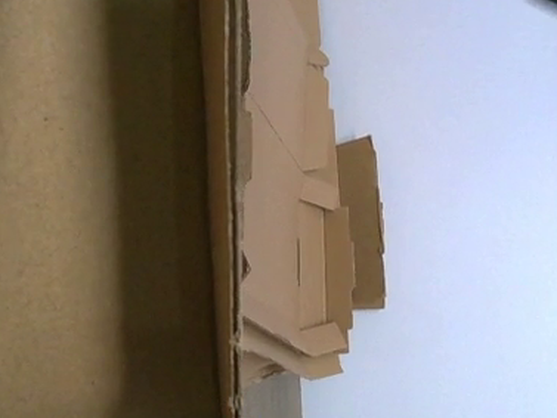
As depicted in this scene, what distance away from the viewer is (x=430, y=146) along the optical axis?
2.128ft

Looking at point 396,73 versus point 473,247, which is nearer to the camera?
point 473,247

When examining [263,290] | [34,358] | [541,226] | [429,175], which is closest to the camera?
[34,358]

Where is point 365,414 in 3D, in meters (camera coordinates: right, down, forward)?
(0.094, 0.223, 0.623)

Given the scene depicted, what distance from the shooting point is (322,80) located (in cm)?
65.5

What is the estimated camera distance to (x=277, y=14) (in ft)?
1.830

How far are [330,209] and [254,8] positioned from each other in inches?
8.30

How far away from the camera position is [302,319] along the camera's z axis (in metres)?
0.540

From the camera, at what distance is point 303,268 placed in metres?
0.565

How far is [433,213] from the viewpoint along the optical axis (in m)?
0.637

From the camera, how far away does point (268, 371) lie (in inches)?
18.88

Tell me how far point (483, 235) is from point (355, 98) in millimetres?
209

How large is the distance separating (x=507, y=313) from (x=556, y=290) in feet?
0.165

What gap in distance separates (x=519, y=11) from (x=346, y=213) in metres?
0.282

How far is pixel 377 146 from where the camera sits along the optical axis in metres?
0.667

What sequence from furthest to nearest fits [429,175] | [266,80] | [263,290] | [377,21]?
[377,21] → [429,175] → [266,80] → [263,290]

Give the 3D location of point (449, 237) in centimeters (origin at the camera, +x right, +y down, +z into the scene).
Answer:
(17.9, 3.1, 62.8)

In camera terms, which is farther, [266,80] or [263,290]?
[266,80]

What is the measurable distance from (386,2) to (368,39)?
0.046 metres

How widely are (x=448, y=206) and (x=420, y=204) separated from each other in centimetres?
2.9

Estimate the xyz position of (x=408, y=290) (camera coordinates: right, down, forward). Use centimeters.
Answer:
(13.8, 8.8, 63.1)

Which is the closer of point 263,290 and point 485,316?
point 263,290

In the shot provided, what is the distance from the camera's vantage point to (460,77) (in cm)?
65.2
